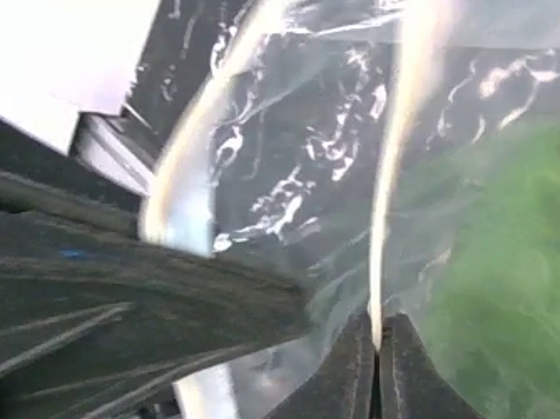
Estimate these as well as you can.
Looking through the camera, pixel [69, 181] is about 5.8 inches away.
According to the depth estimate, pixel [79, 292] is 5.7 inches from the camera.
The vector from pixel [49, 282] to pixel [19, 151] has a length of 1.1 inches.
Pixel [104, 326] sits 5.9 inches from the camera.
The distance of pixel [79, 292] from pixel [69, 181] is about 0.9 inches.
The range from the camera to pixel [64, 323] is 5.8 inches.
